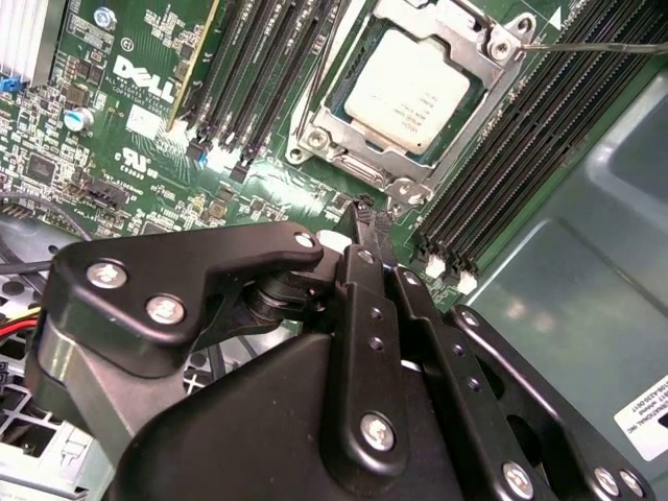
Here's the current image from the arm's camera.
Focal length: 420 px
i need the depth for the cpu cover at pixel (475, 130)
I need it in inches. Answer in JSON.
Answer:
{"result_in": 7.4}
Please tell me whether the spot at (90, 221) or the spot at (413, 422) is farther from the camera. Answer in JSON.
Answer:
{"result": "spot at (90, 221)"}
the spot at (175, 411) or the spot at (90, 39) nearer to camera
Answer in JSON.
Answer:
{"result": "spot at (175, 411)"}
